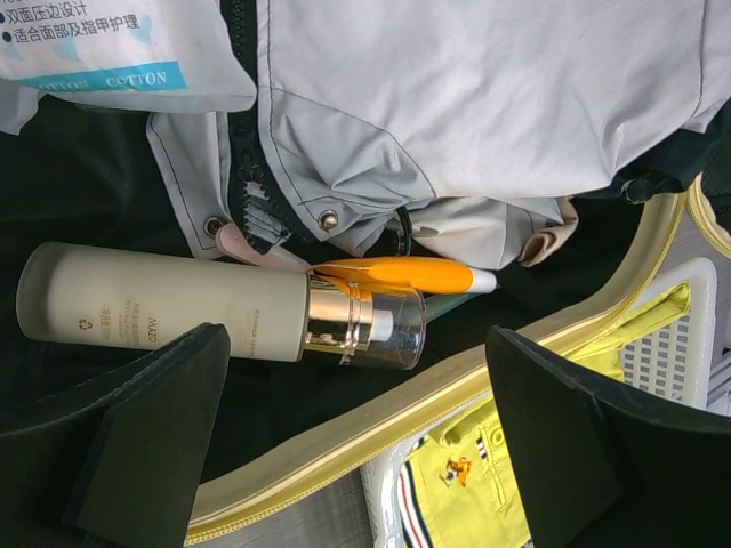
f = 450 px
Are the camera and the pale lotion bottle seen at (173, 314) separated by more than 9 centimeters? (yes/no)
yes
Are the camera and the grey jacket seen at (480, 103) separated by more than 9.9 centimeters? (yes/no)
yes
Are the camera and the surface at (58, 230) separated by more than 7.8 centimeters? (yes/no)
yes
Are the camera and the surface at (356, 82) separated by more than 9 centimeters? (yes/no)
yes
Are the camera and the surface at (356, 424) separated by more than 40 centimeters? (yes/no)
no
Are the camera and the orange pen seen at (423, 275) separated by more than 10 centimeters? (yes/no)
yes
